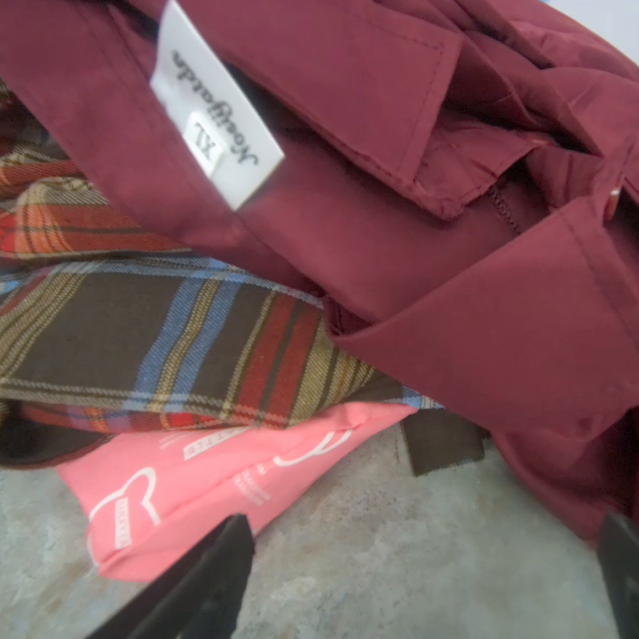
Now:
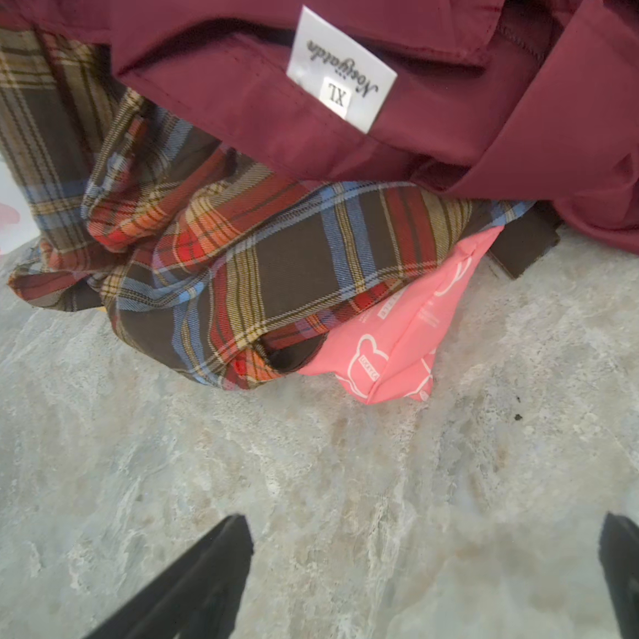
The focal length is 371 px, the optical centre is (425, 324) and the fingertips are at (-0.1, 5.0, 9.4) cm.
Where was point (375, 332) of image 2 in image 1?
[163, 473]
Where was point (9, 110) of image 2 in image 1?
out of view
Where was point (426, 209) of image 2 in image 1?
[311, 344]
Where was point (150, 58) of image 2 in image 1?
out of view
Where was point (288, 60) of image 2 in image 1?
[154, 67]
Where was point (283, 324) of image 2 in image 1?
[32, 397]
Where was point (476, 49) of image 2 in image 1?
[445, 198]
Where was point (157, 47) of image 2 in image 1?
out of view
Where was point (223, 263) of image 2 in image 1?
[43, 274]
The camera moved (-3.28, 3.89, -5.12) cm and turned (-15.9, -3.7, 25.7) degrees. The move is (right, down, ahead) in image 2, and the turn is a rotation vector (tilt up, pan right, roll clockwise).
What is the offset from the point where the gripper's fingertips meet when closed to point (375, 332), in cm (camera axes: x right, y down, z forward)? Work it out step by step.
Match in image 1: (163, 473)
Lens distortion: small
Without the rotation = (163, 473) rotated by (15.9, 3.7, -25.7) degrees = (276, 442)
Disparity in y = 442 - 332 = 110 px
Pixels from centre = 442 - 324 = 118 px
Depth = (focal length * move down - pixels from centre * move ahead) / disparity = (371 * 3.89 - 118 * (-5.12)) / 110 = (1443.19 - (-604.16)) / 110 = 2047.35 / 110 = 18.6 cm
Right of the camera = (x - centre x) * depth / focal length = (375 - 425) * 18.6 / 371 = -2.5 cm
Down from the camera = (y - centre y) * depth / focal length = (332 - 324) * 18.6 / 371 = 0.4 cm
From the fingertips = (right, down, depth) - fingertips = (-2.5, 0.4, 18.6) - (-0.1, 5.0, 9.4) = (-2.4, -4.6, 9.2) cm
If I closed now, would that point be between the fingertips? no
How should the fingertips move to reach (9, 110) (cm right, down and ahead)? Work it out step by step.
Match in image 1: out of view, so can't triangulate
Depth ~ 18.3 cm
Right of the camera ~ -20.6 cm
Down from the camera ~ -10.0 cm
From the fingertips = (right, down, depth) - fingertips = (-20.6, -10.0, 18.3) - (-0.1, 5.0, 9.4) = (-20.5, -15.0, 8.9) cm
If I closed now, would that point be between the fingertips? no
